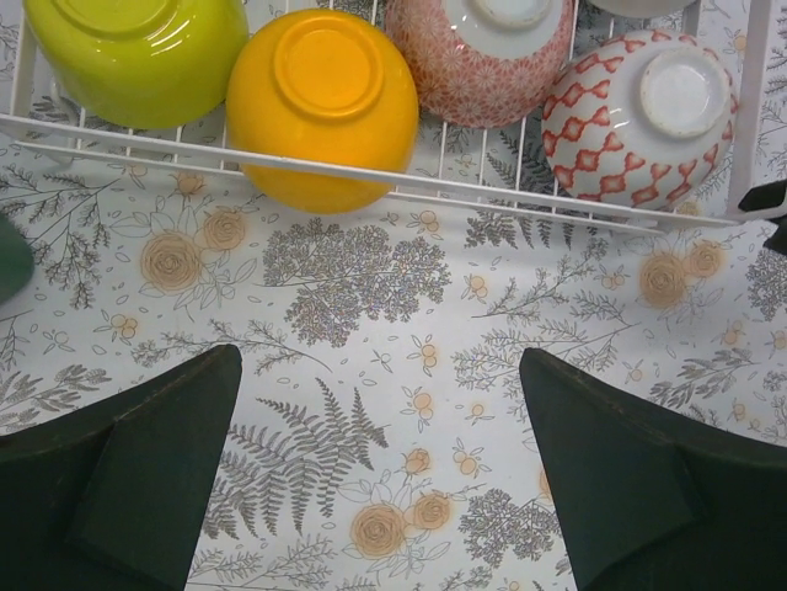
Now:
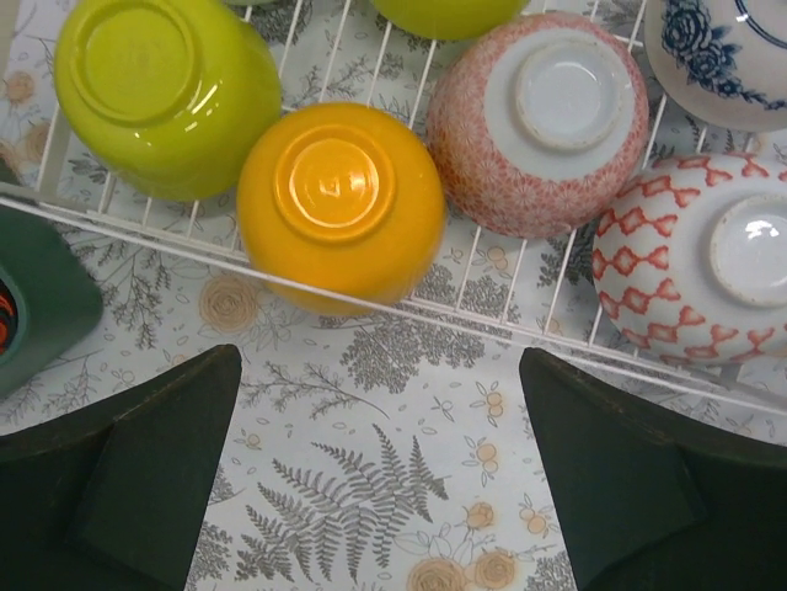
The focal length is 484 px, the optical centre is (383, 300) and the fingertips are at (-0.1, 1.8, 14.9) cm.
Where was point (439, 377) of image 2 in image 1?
[378, 331]
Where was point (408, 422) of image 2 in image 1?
[350, 375]
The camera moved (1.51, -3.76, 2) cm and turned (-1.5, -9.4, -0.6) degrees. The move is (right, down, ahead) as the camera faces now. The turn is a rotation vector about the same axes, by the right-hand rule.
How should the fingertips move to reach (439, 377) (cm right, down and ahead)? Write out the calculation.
In image 1: (378, 331)
Lens distortion: small
Corrected for the turn = (378, 331) rotated by (1.5, 9.4, 0.6) degrees = (458, 319)
Disparity in y = 319 - 377 = -58 px
Pixels from centre = 319 - 300 = 19 px
Depth = (focal length * move down - pixels from centre * move ahead) / disparity = (484 * (-3.76) - 19 * 2) / (-58) = (-1819.84 - 38) / (-58) = -1857.84 / (-58) = 32.0 cm
Right of the camera = (x - centre x) * depth / focal length = (439 - 383) * 32.0 / 484 = 3.7 cm
Down from the camera = (y - centre y) * depth / focal length = (377 - 300) * 32.0 / 484 = 5.1 cm
Offset = (right, down, depth) - fingertips = (3.7, 5.1, 32.0) - (-0.1, 1.8, 14.9) = (3.8, 3.3, 17.1) cm
Between the fingers? no
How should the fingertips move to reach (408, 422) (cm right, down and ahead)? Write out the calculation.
In image 1: (350, 375)
Lens distortion: small
Corrected for the turn = (350, 375) rotated by (1.5, 9.4, 0.6) degrees = (429, 362)
Disparity in y = 362 - 422 = -60 px
Pixels from centre = 362 - 300 = 62 px
Depth = (focal length * move down - pixels from centre * move ahead) / disparity = (484 * (-3.76) - 62 * 2) / (-60) = (-1819.84 - 124) / (-60) = -1943.84 / (-60) = 32.4 cm
Right of the camera = (x - centre x) * depth / focal length = (408 - 383) * 32.4 / 484 = 1.7 cm
Down from the camera = (y - centre y) * depth / focal length = (422 - 300) * 32.4 / 484 = 8.2 cm
Offset = (right, down, depth) - fingertips = (1.7, 8.2, 32.4) - (-0.1, 1.8, 14.9) = (1.8, 6.4, 17.5) cm
Between the fingers? no
